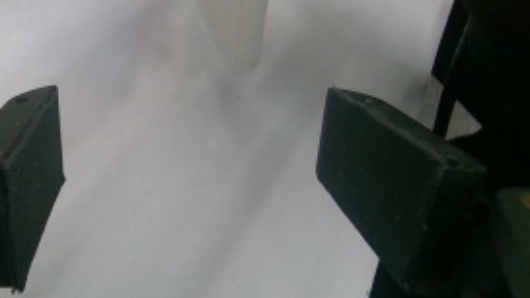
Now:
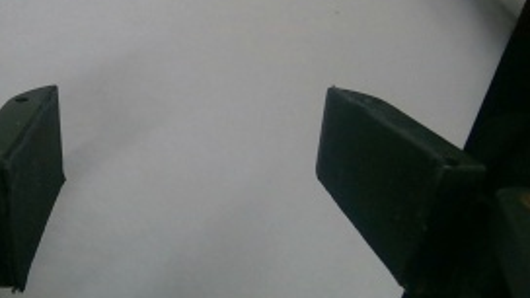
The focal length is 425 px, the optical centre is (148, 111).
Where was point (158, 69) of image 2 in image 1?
hidden
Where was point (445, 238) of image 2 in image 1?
on the gripper
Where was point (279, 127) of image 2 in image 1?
[179, 262]
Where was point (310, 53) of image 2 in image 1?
[211, 156]
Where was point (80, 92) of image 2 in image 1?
out of view
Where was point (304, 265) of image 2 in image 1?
out of view
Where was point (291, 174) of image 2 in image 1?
out of view
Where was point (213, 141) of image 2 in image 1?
out of view
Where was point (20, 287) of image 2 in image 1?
on the gripper
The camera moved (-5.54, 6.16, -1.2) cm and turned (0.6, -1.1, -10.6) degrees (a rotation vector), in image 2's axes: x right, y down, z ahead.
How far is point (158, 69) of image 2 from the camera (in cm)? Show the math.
Same point in image 1: hidden, so can't triangulate
Estimated depth: about 17.3 cm
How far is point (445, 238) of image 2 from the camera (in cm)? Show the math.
Same point in image 1: it moves with the camera, so can't triangulate
Estimated depth: about 7.5 cm
